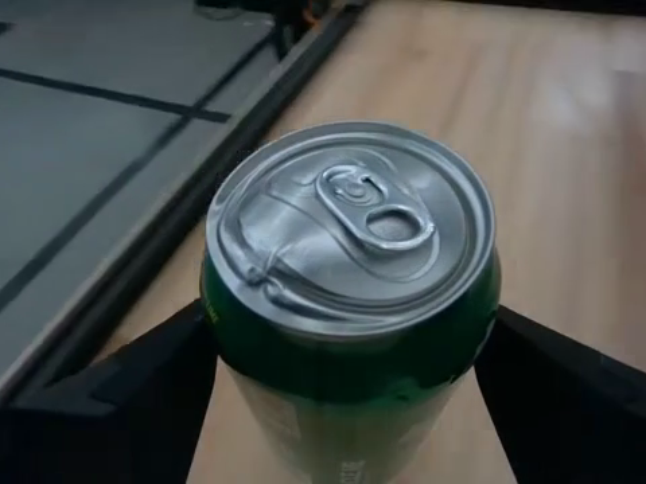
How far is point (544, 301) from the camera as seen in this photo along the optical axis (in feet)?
0.783

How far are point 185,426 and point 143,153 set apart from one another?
5.932 feet

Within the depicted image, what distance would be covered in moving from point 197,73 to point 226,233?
2.274 metres

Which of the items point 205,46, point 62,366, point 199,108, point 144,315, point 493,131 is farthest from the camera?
point 205,46

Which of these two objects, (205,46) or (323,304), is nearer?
(323,304)

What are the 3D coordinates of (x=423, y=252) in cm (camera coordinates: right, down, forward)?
(1.7, 0.2, 7.6)

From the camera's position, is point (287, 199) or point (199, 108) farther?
point (199, 108)

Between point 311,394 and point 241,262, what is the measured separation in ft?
0.085

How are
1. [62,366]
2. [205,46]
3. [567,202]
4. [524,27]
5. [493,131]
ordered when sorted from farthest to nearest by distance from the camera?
1. [205,46]
2. [524,27]
3. [493,131]
4. [567,202]
5. [62,366]

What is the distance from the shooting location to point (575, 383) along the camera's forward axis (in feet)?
0.228

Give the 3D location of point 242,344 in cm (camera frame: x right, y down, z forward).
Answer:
(-1.4, 1.8, 7.7)

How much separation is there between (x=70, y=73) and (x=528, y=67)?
242.1 cm

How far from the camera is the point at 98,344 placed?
225 mm

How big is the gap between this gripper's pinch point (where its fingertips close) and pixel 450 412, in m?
0.121

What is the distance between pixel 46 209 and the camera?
1519 millimetres

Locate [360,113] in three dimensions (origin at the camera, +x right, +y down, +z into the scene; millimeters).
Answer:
(30, -107, 364)

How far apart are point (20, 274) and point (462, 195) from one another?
5.214 feet

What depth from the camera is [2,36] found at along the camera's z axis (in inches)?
98.98

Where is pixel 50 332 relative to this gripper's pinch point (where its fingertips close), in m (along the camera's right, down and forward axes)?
(-0.142, 0.026, 0.102)

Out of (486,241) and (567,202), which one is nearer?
(486,241)

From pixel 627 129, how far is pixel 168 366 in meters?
0.380

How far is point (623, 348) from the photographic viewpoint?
0.718ft

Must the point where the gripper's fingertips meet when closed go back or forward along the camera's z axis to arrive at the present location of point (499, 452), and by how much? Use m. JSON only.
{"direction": "forward", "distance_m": 0.079}

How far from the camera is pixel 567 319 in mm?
231

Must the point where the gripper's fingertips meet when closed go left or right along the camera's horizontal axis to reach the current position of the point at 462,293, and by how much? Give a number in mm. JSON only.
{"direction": "right", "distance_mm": 18}

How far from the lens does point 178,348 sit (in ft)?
0.251

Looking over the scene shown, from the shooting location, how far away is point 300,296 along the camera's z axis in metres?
0.071
